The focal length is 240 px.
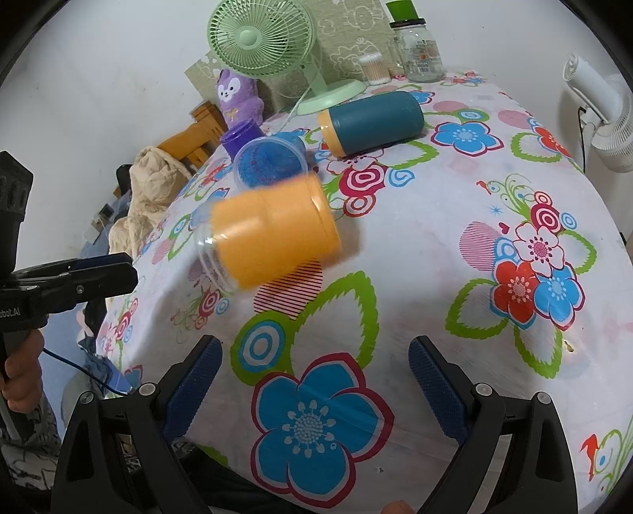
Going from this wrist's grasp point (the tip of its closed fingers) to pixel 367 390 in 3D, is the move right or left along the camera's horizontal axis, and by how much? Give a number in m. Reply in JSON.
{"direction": "right", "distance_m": 0.026}

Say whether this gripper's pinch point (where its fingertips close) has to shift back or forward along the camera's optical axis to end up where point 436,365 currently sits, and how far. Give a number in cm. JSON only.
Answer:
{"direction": "back", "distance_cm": 4.7}

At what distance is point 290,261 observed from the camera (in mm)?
157

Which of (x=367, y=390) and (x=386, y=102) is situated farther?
(x=386, y=102)

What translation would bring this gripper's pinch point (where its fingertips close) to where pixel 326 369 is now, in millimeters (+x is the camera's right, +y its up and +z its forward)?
(5, -20, 1)

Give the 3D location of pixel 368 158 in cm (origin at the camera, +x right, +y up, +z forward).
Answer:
(5.7, 11.9, 23.5)

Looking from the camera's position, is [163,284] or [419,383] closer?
[419,383]

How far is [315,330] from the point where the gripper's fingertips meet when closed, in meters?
0.02

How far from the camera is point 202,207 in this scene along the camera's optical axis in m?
0.35

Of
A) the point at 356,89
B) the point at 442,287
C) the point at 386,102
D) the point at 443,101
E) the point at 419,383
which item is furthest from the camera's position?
the point at 356,89

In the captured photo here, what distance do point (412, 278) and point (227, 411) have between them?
14.9 cm

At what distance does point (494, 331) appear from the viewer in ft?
0.32

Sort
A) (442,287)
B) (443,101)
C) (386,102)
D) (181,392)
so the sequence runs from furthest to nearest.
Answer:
(443,101) > (386,102) > (442,287) > (181,392)

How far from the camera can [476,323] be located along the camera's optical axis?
106mm

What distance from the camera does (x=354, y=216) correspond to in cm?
19.2

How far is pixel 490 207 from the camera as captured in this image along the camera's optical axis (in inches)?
5.45

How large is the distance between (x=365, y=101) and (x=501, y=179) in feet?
0.52

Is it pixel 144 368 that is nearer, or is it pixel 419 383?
pixel 419 383

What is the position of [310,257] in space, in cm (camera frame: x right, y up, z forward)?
(-0.3, 0.9, 16.0)

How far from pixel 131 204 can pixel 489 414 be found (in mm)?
1048

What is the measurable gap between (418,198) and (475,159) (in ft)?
0.26

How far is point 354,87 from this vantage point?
0.40 meters

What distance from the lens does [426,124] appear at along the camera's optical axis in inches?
9.14

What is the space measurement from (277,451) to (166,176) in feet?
2.94

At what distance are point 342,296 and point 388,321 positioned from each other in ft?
0.12

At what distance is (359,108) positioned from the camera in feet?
0.68

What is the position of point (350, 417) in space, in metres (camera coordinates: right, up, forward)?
(0.019, -0.076, 0.108)
